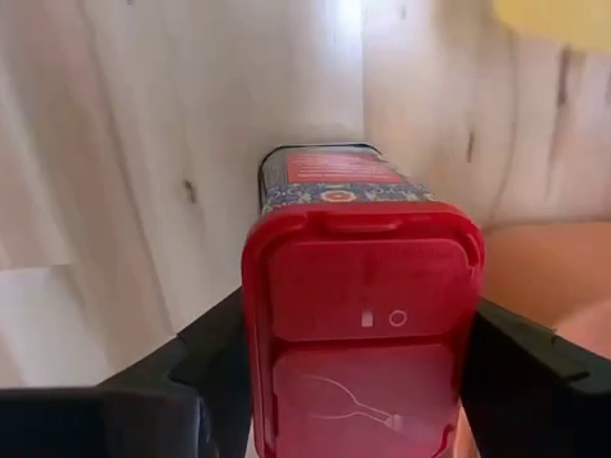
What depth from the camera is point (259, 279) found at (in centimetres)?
7.6

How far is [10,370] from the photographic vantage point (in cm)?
21.8

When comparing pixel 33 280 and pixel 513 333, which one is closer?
pixel 513 333

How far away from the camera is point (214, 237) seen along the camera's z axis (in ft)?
0.628

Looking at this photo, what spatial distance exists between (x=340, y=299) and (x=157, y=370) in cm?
3.3

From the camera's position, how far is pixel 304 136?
0.174 metres

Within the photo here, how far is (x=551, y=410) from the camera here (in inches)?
2.35

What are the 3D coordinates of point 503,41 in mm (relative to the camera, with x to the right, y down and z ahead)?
(79, -74, 161)

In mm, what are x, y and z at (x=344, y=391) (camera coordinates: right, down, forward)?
(8, 33, 83)

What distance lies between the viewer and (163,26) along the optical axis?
0.511ft

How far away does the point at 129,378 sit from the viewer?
6.1 centimetres

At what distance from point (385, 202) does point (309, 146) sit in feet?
0.311

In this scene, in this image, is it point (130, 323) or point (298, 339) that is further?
point (130, 323)

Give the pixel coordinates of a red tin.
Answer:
(359, 312)

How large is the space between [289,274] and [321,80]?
11.4 cm

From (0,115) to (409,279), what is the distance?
177 mm

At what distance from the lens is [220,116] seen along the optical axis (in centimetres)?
17.0

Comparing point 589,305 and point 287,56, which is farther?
point 287,56
